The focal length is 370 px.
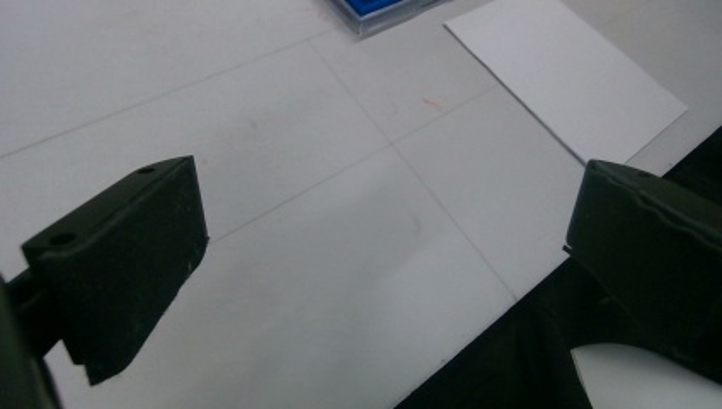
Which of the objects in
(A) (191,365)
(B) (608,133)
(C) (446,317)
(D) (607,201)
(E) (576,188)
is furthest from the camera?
(B) (608,133)

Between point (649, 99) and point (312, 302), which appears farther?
point (649, 99)

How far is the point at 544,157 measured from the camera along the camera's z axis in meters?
0.222

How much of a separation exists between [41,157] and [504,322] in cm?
24.1

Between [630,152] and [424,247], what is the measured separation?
0.513 ft

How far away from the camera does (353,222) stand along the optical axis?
7.41 inches

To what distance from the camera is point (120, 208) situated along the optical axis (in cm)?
6.4

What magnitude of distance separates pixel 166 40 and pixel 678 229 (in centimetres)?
25.6

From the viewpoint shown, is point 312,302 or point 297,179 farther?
point 297,179

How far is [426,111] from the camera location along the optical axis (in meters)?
0.224

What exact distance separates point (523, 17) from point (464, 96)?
98 mm

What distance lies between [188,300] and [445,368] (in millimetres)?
119

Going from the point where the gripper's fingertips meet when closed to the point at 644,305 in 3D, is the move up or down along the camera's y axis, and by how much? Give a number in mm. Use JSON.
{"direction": "down", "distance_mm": 24}

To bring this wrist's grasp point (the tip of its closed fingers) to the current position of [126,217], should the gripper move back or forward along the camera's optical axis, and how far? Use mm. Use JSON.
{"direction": "back", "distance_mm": 44}

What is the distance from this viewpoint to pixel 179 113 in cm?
20.2

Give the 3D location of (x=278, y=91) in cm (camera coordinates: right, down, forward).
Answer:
(-4.9, -6.7, 21.7)

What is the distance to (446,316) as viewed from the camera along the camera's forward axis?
0.176m

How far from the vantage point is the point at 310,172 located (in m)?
0.197

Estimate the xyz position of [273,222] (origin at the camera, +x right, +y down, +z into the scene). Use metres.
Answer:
(-0.043, 0.009, 0.182)

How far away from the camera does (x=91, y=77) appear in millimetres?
204

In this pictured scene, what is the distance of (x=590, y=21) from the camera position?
28.3 centimetres

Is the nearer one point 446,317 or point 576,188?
point 446,317

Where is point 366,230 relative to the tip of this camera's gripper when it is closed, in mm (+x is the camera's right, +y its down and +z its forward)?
(-2, 18, 80)

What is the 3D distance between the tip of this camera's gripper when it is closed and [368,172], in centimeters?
9.5

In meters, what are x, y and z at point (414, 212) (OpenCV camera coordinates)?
(0.028, 0.004, 0.196)

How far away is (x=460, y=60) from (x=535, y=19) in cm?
8.2

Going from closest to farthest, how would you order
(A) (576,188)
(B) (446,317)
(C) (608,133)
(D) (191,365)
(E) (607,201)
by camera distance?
(E) (607,201), (D) (191,365), (B) (446,317), (A) (576,188), (C) (608,133)
